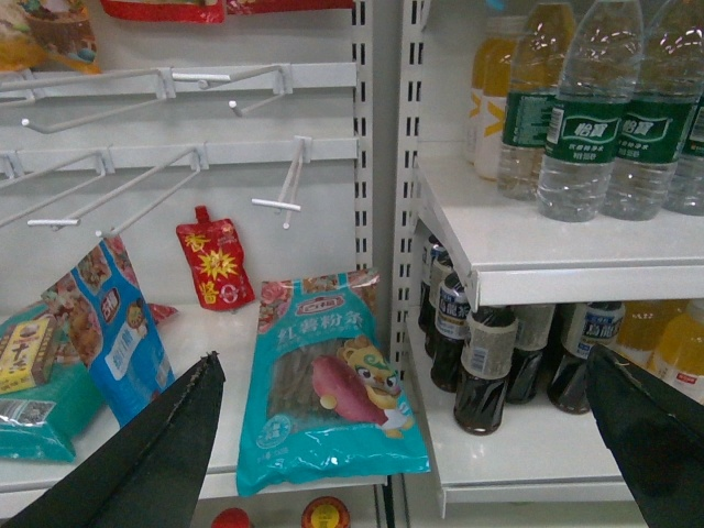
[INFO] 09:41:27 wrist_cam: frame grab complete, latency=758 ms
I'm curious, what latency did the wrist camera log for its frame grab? 758 ms
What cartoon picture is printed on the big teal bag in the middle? A cartoon animal with a pinkish sweet potato
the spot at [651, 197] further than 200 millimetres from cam yes
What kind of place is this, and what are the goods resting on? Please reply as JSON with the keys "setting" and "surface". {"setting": "store shelving", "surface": "white shelves"}
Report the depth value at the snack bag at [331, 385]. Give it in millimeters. 530 millimetres
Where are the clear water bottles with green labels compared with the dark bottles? The clear water bottles stand on the shelf above the dark bottles.
